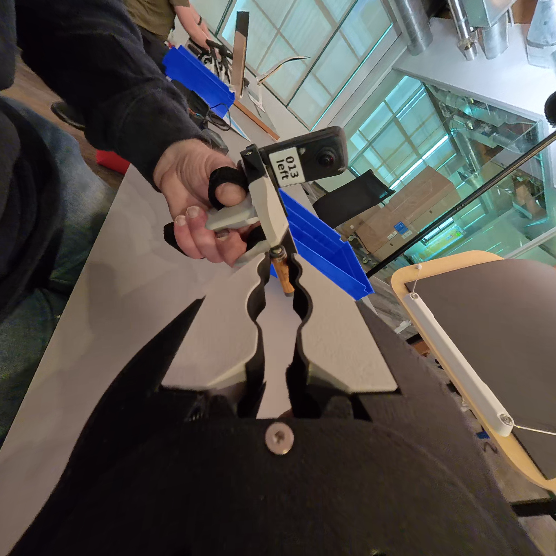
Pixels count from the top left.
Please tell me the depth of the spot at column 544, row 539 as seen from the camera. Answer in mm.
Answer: 2048
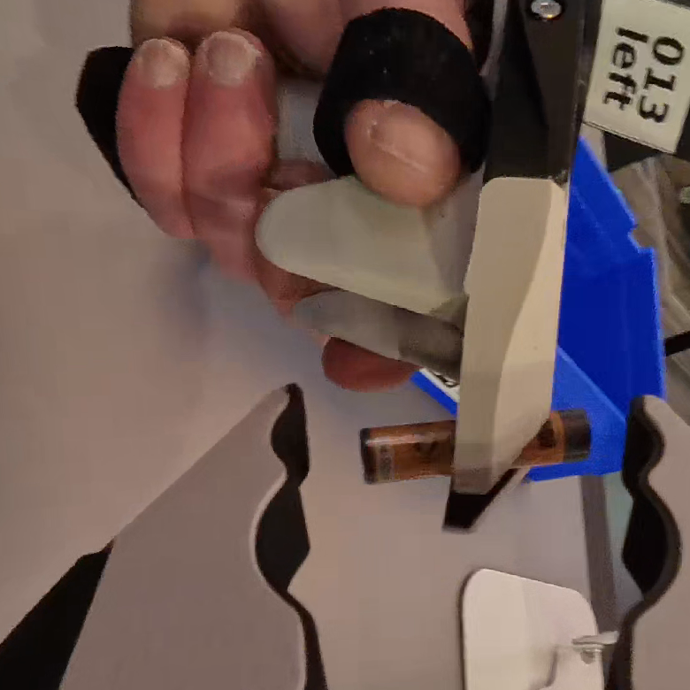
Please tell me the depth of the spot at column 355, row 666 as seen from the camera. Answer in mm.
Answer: 330
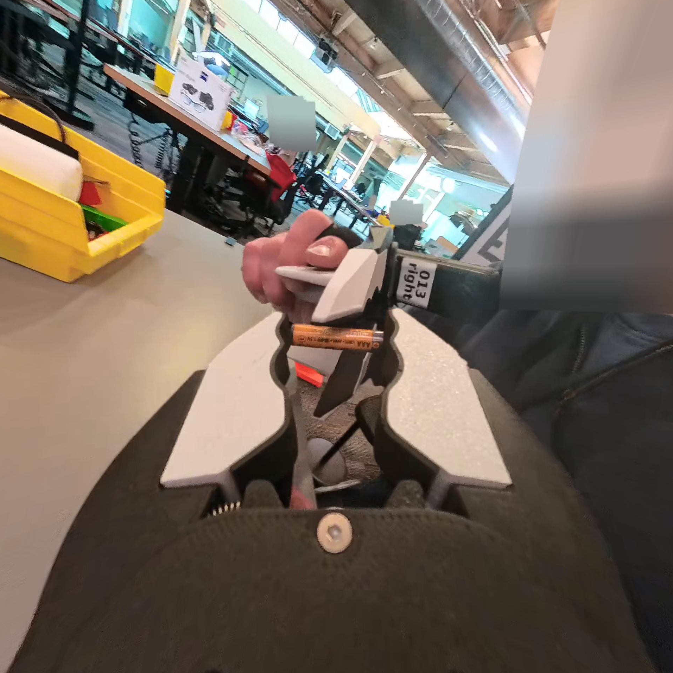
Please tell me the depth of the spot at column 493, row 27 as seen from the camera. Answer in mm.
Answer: 3187
